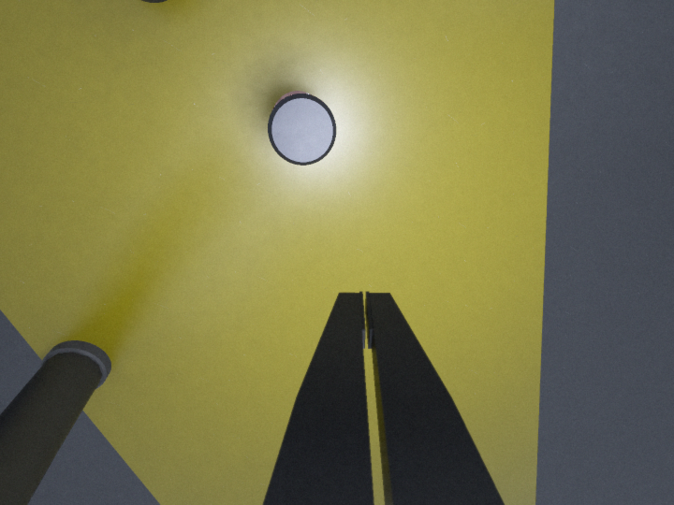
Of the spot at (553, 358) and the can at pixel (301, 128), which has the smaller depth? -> The can at pixel (301, 128) sits closer.
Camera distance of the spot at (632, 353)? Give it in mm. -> Depth: 1626 millimetres.
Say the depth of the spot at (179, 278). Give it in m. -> About 0.519 metres from the camera.
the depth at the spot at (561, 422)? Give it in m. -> It's 1.777 metres away.
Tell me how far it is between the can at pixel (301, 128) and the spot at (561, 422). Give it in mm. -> Just about 2083 millimetres.
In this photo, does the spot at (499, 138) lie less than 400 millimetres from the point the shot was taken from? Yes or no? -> no
